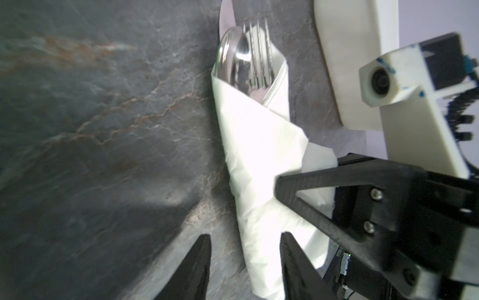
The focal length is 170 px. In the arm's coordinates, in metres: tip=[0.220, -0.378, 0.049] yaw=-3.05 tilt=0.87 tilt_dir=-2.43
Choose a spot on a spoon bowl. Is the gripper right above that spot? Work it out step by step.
Spoon bowl: at (233, 60)
Spot straight below the gripper: (207, 225)
Error right in the picture ≈ 0.006 m
Error up in the picture ≈ 0.103 m
Picture right, in the arm's axes = (cos(yaw), sin(yaw)) = (cos(-3.05), sin(-3.05)) = (-0.996, -0.091)
Picture up, in the arm's axes = (-sin(yaw), cos(yaw)) = (0.091, -0.996)
Move = error right × picture right + error up × picture up = 0.006 × (-0.996, -0.091) + 0.103 × (0.091, -0.996) = (0.003, -0.103) m
Goal = tip + move = (0.220, -0.378) + (0.003, -0.103) = (0.223, -0.481) m
Distance to move = √(0.003² + (-0.103)²) = 0.103 m
Lined up (within 0.02 m)? 0.103 ≥ 0.02, so no
